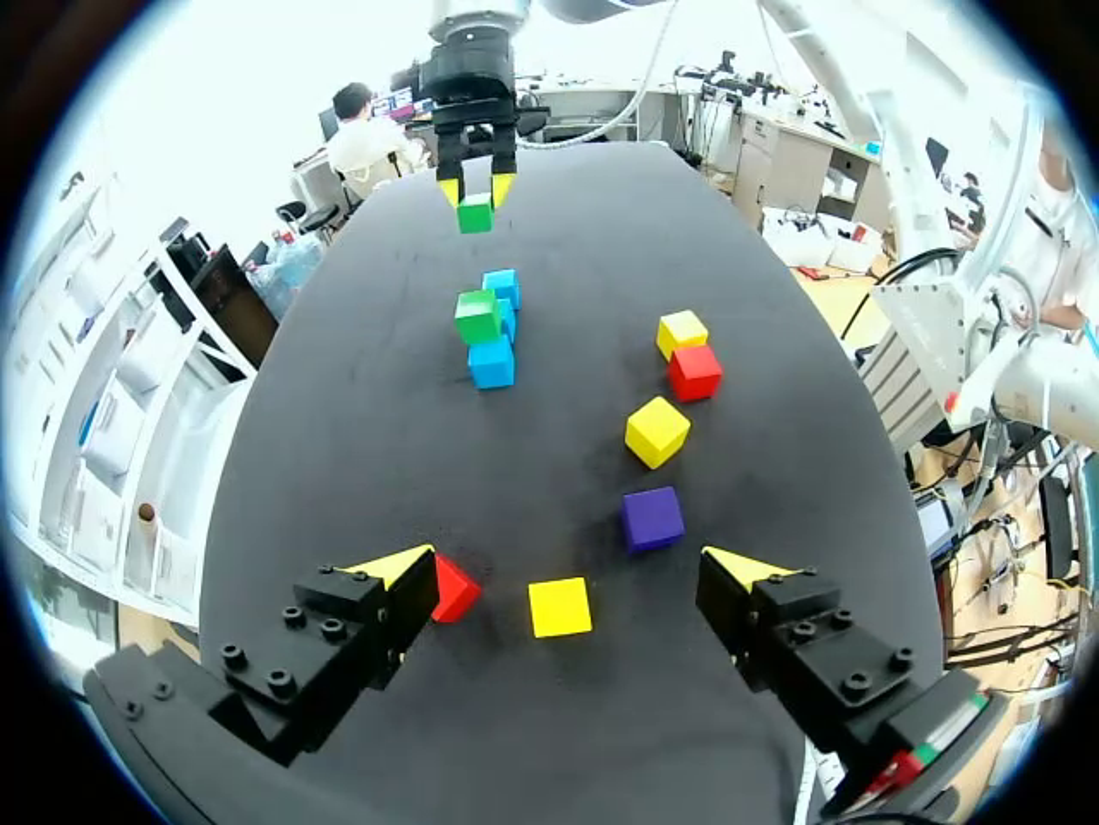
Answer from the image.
In which direction, rightward or leftward from the camera, would a sideways sweep of the red cube at (692, 370) bring it into contact with the small light blue cube at (490, 360)? Leftward
If the column index for the small light blue cube at (490, 360) were accidentally copied from the red cube at (692, 370), would it be too large or too small, with columns numbered left to right? Too large
